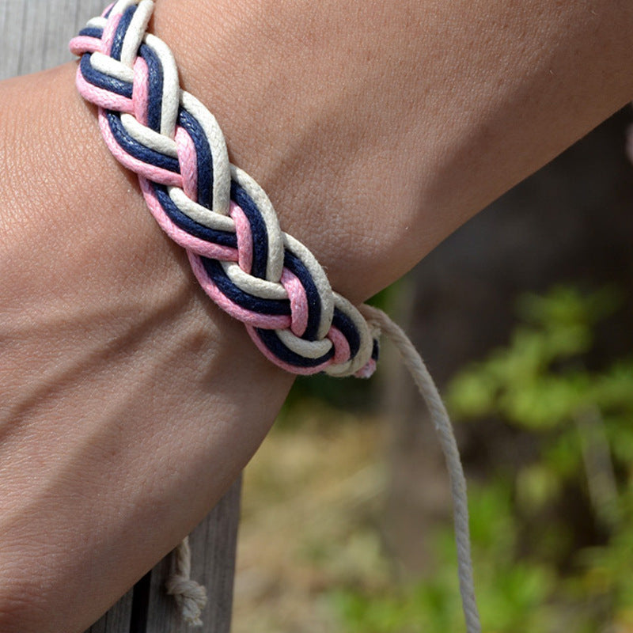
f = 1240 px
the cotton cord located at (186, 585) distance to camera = 7.5 in
